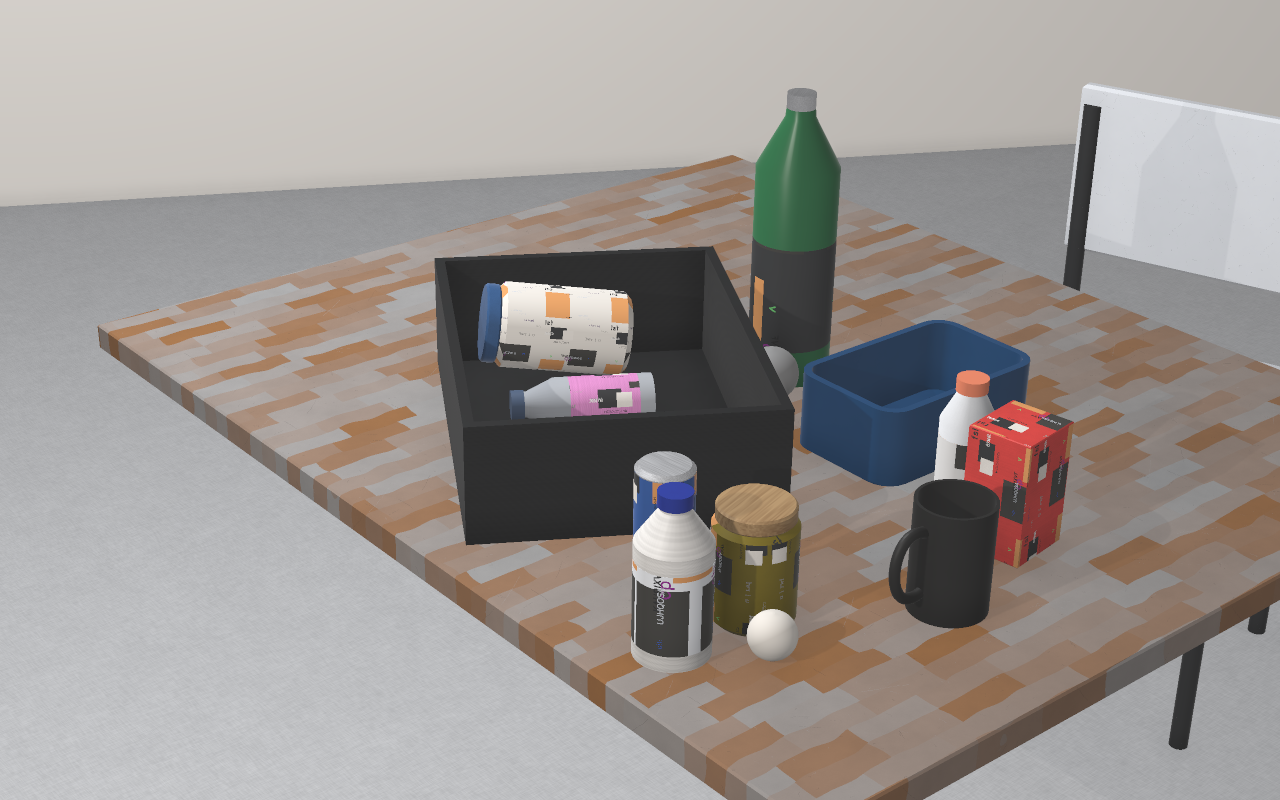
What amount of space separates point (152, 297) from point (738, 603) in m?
3.026

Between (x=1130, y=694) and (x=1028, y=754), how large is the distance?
0.804ft

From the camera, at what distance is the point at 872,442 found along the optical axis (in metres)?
1.937

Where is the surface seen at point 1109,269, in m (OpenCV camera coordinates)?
(1.091, -0.303, 4.691)

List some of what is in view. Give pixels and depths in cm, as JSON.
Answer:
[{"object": "bin", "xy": [895, 384], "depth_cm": 210.1}]

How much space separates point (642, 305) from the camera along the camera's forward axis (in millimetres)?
2187

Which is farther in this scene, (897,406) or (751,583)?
(897,406)

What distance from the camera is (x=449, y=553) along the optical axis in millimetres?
1822

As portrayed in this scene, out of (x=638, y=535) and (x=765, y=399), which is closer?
(x=638, y=535)

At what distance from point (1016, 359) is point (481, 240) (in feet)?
2.491

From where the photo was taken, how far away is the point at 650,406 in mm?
2025

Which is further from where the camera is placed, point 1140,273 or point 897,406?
point 1140,273

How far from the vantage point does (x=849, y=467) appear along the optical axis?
197.3 cm

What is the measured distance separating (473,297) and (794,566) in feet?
2.000

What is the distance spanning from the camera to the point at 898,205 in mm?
5050

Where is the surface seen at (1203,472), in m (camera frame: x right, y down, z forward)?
(0.554, 0.071, 1.986)

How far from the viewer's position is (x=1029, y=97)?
5.412 metres

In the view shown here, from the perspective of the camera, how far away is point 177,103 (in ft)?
16.159
